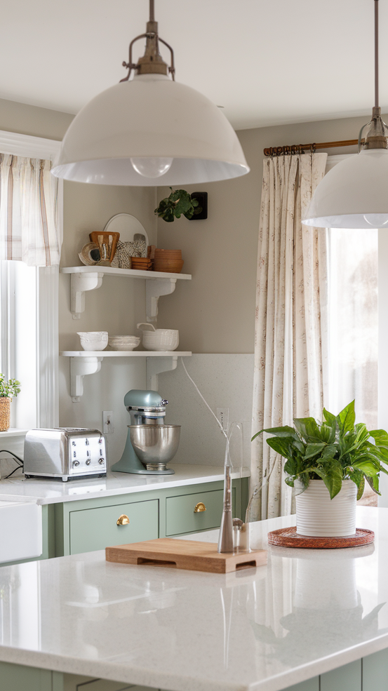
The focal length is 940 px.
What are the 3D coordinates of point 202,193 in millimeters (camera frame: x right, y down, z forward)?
(43, -778, 4860)

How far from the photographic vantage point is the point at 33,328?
4.27m

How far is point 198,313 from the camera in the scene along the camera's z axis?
4905 mm

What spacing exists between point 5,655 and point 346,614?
26.3 inches

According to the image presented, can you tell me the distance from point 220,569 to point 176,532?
72.0 inches

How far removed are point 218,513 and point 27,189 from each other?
169cm

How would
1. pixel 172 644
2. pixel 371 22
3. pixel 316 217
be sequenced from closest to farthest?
1. pixel 172 644
2. pixel 316 217
3. pixel 371 22

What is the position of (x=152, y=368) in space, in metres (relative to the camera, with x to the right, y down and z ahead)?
(-0.22, 0.12, 4.93)

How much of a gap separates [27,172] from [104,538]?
64.7 inches

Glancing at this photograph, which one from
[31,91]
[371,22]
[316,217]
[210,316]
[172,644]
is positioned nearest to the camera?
[172,644]

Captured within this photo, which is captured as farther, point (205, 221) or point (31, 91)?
point (205, 221)

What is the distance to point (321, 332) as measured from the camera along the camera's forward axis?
4.38 m

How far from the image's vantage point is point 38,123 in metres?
4.27

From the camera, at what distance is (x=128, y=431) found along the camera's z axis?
14.2 ft

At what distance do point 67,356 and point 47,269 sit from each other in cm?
42

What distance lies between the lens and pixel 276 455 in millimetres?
4280

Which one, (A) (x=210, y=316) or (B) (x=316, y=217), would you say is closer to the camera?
(B) (x=316, y=217)

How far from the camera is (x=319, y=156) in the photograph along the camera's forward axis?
4.43 meters

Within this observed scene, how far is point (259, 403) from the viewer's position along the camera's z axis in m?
4.54

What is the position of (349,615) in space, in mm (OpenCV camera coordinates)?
(303, 528, 1823)

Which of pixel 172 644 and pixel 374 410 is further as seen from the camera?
pixel 374 410

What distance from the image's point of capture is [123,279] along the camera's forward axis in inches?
188

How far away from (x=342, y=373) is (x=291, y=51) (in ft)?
5.29
